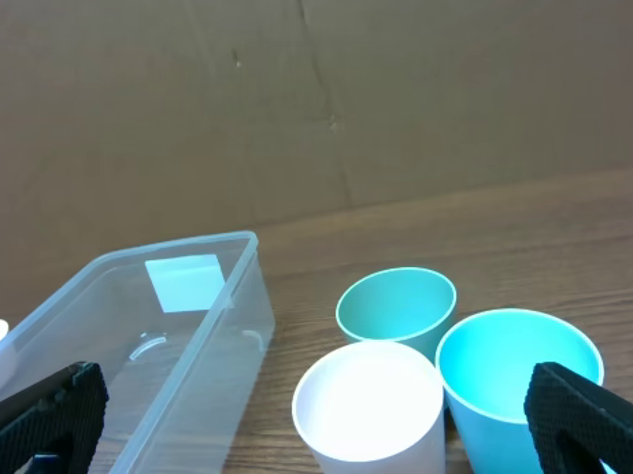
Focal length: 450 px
> How far past the fingertips, in the pointing direction, is the container @ (159, 314)? In centimetres, please.
31.5 cm
> would 20 cm of forward travel leave the gripper short of the white cup @ (370, 393)
no
> Give the lateral move that would center the gripper on the container @ (159, 314). In centimetres, please.
16.1 cm left
> need to line the fingers up with the white cup @ (370, 393), which way, left or right?
right
